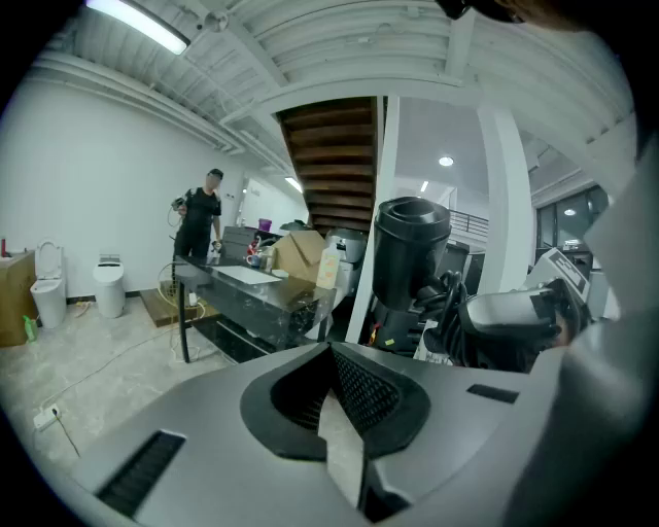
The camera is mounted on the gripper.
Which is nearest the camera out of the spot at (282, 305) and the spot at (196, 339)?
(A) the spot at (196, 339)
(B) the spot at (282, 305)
B
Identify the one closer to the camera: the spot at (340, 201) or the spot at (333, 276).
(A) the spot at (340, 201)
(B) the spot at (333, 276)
B
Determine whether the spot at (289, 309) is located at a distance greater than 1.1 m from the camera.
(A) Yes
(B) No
B
